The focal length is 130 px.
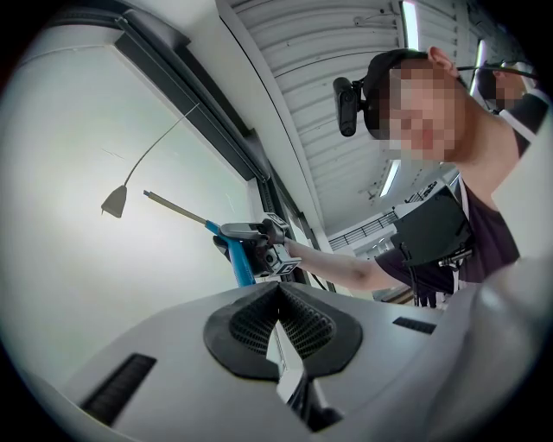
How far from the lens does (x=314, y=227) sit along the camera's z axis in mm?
3006

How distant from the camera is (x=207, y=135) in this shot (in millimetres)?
379

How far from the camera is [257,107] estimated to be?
0.891 metres

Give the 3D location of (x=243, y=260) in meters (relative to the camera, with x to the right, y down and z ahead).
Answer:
(-0.058, 0.074, 0.222)

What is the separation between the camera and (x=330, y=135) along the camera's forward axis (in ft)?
4.839

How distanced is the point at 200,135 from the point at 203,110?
3.70 inches

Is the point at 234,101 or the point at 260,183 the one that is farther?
the point at 234,101

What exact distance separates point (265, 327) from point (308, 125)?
1.763 metres

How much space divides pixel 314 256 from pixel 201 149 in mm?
470

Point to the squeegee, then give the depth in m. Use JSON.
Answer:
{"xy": [239, 259], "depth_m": 0.220}

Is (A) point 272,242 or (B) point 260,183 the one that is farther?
(B) point 260,183

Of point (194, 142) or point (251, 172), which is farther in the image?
point (251, 172)

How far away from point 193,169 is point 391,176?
2983mm

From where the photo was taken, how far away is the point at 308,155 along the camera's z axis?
1688 millimetres

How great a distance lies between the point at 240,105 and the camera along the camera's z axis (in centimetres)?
84.3

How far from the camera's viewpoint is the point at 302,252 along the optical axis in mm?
312

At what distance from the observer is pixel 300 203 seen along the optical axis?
214.1 cm

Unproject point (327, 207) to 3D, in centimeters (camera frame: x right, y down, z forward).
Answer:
(118.2, -26.4, 290.9)
